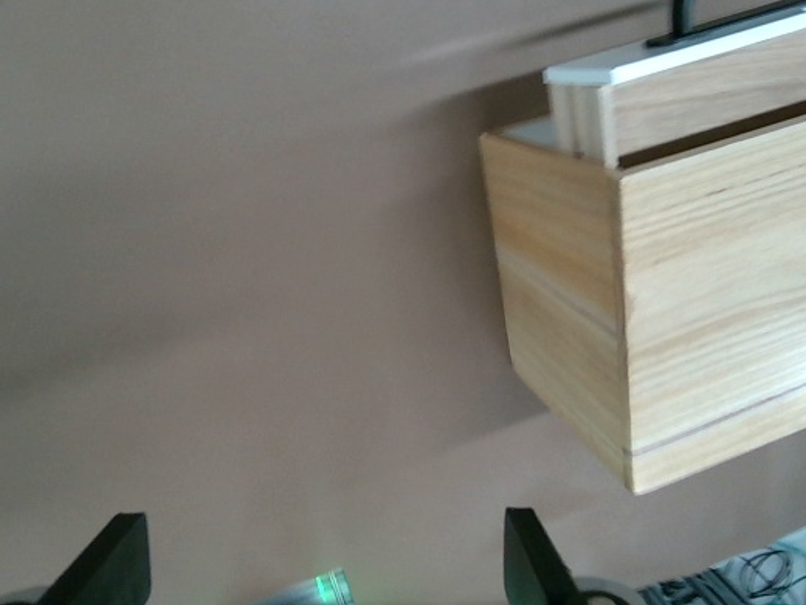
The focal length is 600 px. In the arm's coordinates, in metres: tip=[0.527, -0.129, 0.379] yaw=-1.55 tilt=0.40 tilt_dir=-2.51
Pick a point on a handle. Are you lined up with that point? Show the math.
Handle: at (684, 31)
Going straight down, the gripper lands at: (246, 193)
Error right in the image ≈ 0.273 m
Error up in the image ≈ 0.120 m
Image right, in the arm's axes = (cos(yaw), sin(yaw)) = (cos(-1.55), sin(-1.55)) = (0.021, -1.000)
Image up, in the arm's axes = (-sin(yaw), cos(yaw)) = (1.000, 0.021)
Move = error right × image right + error up × image up = 0.273 × (0.021, -1.000) + 0.120 × (1.000, 0.021) = (0.126, -0.270) m
Target = tip + move = (0.527, -0.129) + (0.126, -0.270) = (0.653, -0.399) m
Distance to move = √(0.126² + (-0.270)²) = 0.298 m
Lined up (within 0.02 m)? 0.298 ≥ 0.02, so no
